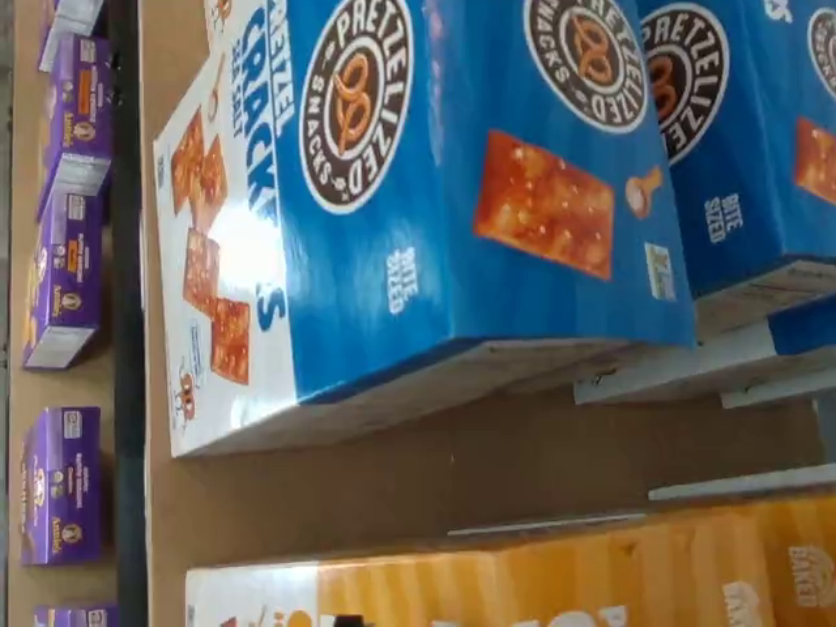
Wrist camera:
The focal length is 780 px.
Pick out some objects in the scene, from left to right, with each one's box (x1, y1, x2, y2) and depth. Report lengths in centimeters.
- purple snack box: [21, 408, 101, 566]; 71.4 cm
- purple snack box: [24, 193, 102, 370]; 75.1 cm
- purple snack box: [37, 34, 112, 219]; 80.2 cm
- blue cracker box: [154, 0, 694, 455]; 18.4 cm
- orange cracker box: [187, 513, 773, 627]; 15.8 cm
- blue cracker box: [575, 297, 836, 406]; 33.4 cm
- blue cracker box: [637, 0, 836, 333]; 23.9 cm

